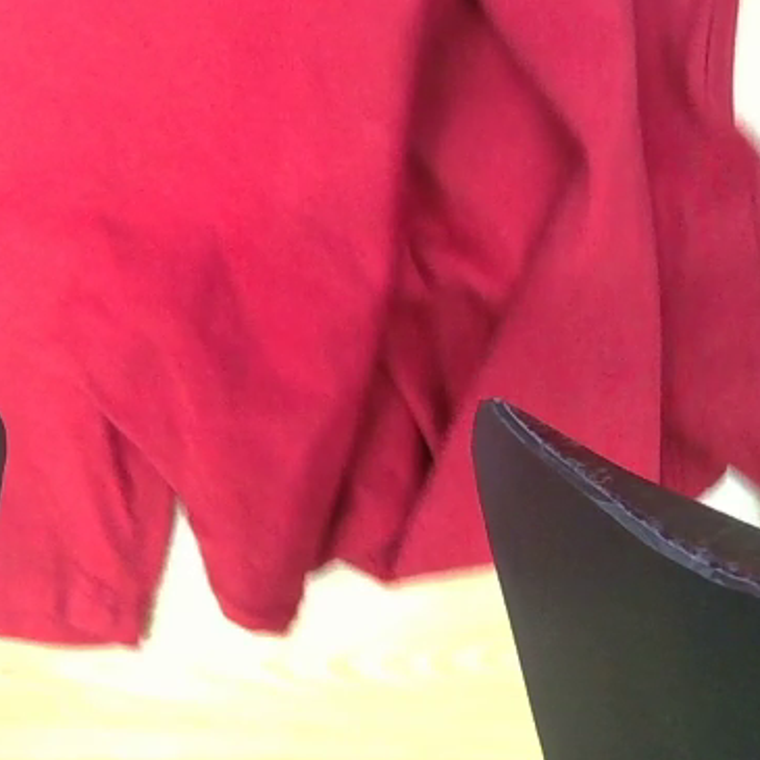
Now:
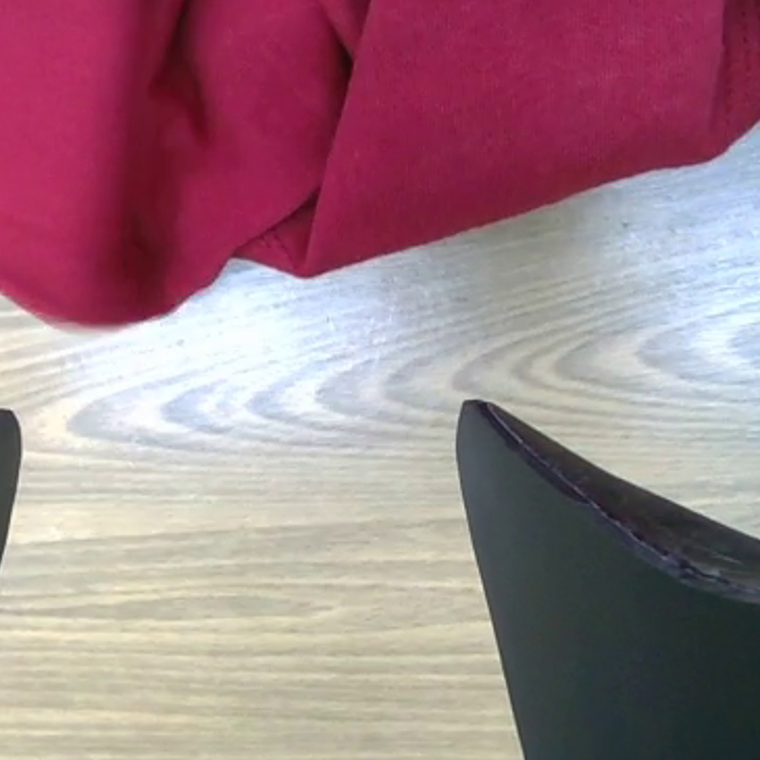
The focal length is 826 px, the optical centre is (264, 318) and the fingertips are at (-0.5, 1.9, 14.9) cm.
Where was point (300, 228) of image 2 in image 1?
[384, 548]
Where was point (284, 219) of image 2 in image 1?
[381, 551]
